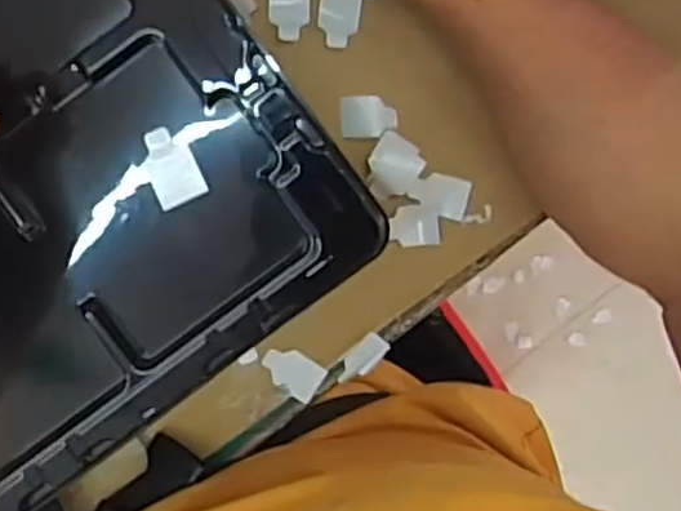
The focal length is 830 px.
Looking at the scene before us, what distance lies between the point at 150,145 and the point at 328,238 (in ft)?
0.235

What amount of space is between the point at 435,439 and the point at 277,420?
0.074m

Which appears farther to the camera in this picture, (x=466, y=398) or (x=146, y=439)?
(x=466, y=398)

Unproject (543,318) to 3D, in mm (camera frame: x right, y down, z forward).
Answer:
(252, 76, 1061)

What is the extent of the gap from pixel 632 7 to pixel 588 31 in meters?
0.057

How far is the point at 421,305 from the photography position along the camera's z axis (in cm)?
37.3

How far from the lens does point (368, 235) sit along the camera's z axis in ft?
0.971

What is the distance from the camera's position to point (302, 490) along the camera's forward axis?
314mm

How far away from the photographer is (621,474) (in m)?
1.080

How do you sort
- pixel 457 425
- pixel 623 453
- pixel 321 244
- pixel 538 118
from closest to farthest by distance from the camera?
pixel 321 244 → pixel 538 118 → pixel 457 425 → pixel 623 453

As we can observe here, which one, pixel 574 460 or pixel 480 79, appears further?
pixel 574 460

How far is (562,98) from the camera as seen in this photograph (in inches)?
12.71

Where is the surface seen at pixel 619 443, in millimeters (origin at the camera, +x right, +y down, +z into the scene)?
(338, 227, 1056)

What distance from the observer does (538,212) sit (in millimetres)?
363

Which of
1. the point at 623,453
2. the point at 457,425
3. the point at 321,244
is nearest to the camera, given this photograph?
the point at 321,244

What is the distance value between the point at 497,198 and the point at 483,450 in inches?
4.57

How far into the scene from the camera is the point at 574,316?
3.408 feet

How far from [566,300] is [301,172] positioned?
80.0cm

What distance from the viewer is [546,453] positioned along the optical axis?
1.461ft

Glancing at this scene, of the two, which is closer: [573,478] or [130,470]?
[130,470]

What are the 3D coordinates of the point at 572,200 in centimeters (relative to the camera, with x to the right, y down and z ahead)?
(9.5, -2.3, 34.8)

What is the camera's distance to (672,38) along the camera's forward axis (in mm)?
349
